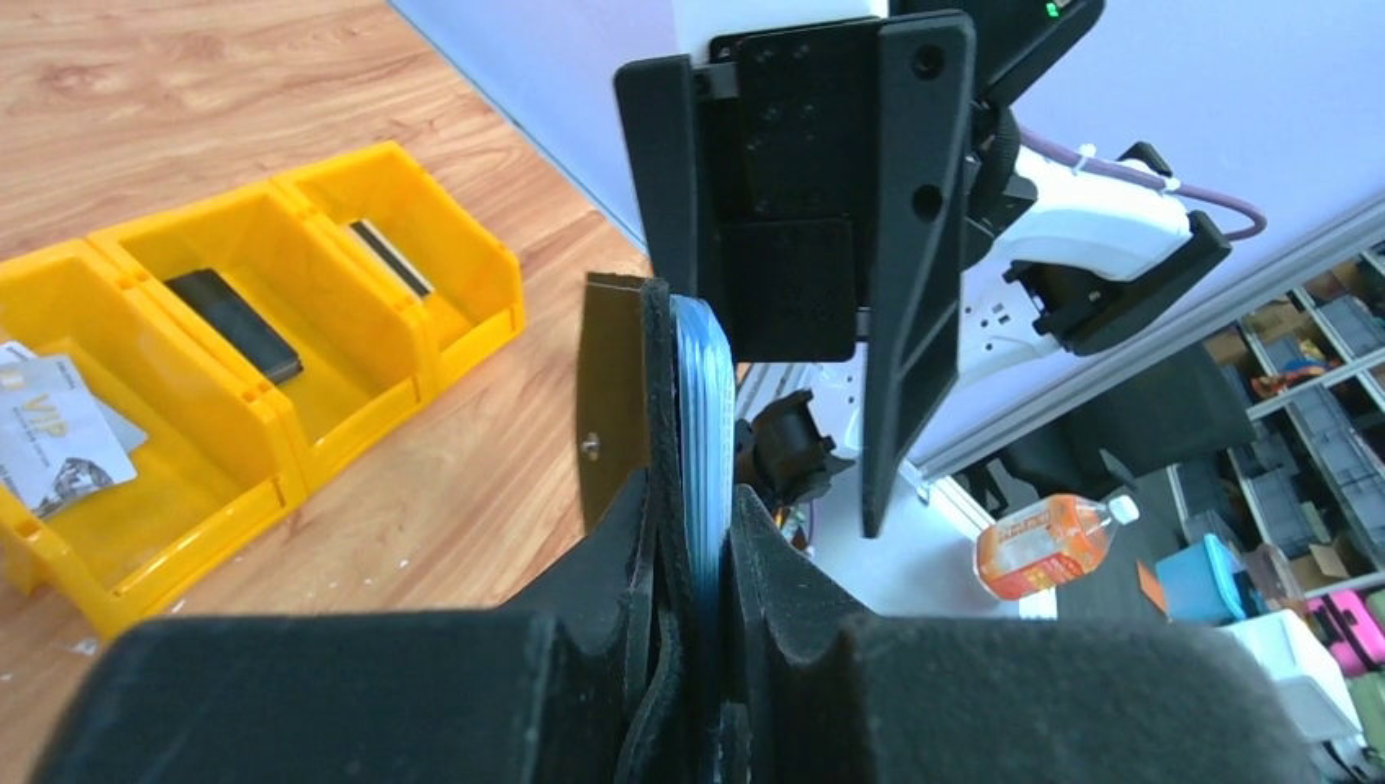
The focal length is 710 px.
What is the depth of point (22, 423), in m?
0.366
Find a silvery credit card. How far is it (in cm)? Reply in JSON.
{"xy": [64, 461], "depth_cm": 36.9}
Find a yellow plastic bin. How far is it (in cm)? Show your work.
Position in the image: (373, 187)
Edge pixels: (344, 156), (497, 349)
Span in pixels = sqrt((497 - 344)**2 + (349 - 156)**2) = 246 px
Physical span ~ 18.3 cm
Distance from the camera = focal length * physical span / span in pixels = 710 * 18.3 / 246 = 52.8 cm
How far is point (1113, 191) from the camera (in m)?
0.398
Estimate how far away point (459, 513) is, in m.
0.521
